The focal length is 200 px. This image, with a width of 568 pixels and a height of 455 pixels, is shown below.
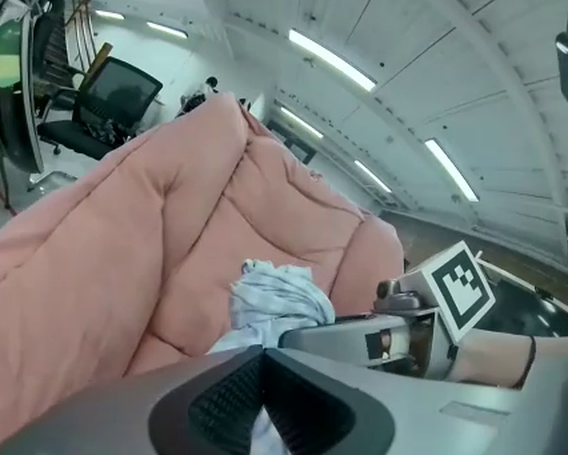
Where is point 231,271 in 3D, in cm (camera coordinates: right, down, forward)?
(-10.3, 8.6, 38.0)

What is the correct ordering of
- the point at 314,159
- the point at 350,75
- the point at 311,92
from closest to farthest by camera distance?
1. the point at 350,75
2. the point at 311,92
3. the point at 314,159

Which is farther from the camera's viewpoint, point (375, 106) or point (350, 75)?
point (375, 106)

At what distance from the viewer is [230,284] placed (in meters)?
0.372

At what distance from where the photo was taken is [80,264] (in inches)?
4.70

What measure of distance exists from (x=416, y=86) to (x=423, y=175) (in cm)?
220.0

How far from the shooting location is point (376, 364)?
0.131 m

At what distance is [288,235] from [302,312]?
0.322 m

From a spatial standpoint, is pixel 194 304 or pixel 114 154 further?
pixel 194 304

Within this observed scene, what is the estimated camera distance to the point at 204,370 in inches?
2.64

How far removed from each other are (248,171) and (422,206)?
5986mm

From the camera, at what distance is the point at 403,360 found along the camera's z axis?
138mm

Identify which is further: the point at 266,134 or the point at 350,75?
the point at 350,75

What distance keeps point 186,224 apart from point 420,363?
1.144ft

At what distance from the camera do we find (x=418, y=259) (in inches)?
168.80

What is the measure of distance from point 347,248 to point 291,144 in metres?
5.018

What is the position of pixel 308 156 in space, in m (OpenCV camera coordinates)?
(0.643, -1.814, 5.111)

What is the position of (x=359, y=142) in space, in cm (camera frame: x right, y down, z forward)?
(176.5, -200.2, 451.8)

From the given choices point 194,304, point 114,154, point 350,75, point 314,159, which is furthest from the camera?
point 314,159

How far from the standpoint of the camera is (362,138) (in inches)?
169.71

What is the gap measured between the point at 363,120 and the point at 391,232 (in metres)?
3.919

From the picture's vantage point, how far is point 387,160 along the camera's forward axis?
4.410 meters

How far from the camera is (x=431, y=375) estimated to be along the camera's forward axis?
117 millimetres
